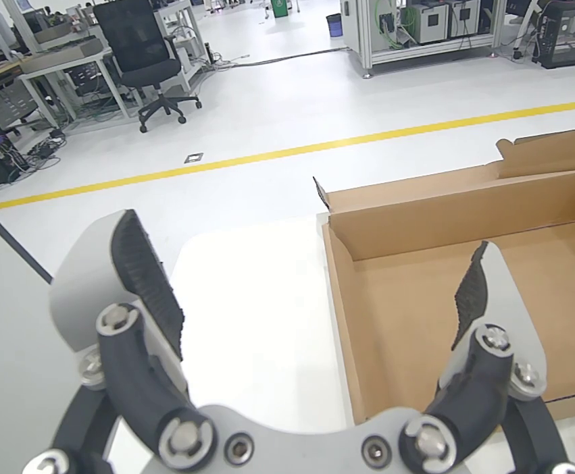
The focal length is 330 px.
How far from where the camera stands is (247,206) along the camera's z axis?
5.804 feet

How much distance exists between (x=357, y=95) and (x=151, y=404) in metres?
2.806

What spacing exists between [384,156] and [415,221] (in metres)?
1.580

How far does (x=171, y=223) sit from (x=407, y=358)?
169.5 cm

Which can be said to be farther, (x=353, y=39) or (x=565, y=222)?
(x=353, y=39)

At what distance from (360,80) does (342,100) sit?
453 millimetres

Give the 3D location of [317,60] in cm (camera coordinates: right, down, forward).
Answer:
(33.4, -196.2, 347.9)

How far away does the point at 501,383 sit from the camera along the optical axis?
68 mm

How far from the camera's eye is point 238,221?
5.573ft

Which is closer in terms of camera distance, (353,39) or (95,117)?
(353,39)

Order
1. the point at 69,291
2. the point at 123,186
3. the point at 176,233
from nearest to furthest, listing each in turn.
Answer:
the point at 69,291, the point at 176,233, the point at 123,186

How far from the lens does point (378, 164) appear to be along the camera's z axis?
180.1cm

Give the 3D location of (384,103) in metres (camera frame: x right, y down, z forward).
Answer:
(0.729, -1.008, 2.358)

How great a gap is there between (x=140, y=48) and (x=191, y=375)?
10.775ft

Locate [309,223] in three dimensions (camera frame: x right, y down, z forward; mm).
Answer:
(33, -20, 489)

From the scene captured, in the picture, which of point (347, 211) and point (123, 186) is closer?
point (347, 211)

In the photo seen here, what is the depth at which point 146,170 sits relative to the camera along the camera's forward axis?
2.354 m

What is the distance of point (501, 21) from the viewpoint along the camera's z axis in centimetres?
252.0

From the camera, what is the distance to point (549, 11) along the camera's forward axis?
2.193m

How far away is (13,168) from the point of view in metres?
2.766

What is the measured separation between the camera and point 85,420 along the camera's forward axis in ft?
0.250

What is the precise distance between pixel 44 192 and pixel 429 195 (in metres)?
2.880

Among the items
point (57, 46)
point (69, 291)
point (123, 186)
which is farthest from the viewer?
point (57, 46)
